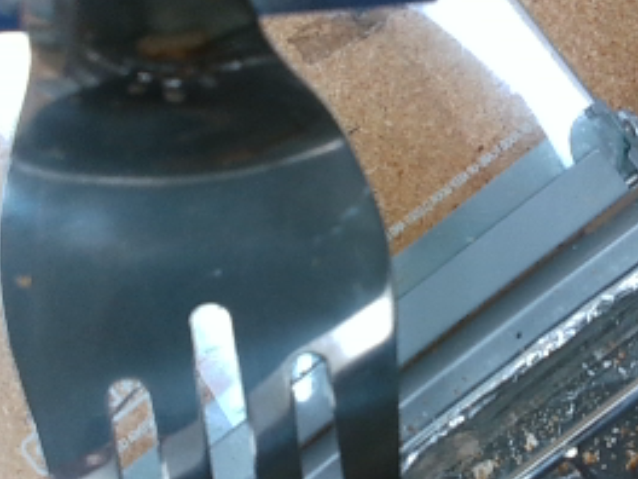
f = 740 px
pixel column 6, row 385 distance to camera (cm):
25.7
nearer the camera, pixel column 610, row 400 or pixel column 233, row 434:
pixel column 610, row 400
depth at pixel column 409, row 279 (cm):
18.8
pixel column 496, row 182 / pixel column 233, row 434 distance (cm):
9.4
pixel column 547, row 204 to pixel column 610, row 400 straight line (cm):
6.6
pixel column 496, row 182 depth value (cm):
18.7
